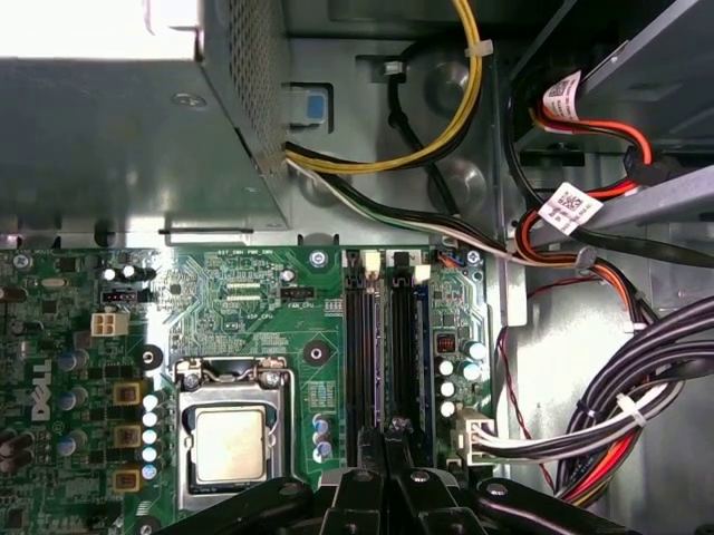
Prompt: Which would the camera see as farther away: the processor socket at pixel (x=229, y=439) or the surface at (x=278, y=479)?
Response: processor socket at pixel (x=229, y=439)

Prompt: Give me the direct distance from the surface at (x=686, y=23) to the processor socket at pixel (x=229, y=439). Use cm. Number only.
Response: 21.4

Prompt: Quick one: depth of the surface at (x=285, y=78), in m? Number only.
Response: 0.194

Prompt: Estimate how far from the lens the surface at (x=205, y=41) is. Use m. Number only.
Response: 0.067

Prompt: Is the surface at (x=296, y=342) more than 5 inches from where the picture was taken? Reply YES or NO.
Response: YES

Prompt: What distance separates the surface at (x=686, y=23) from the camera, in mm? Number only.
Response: 119

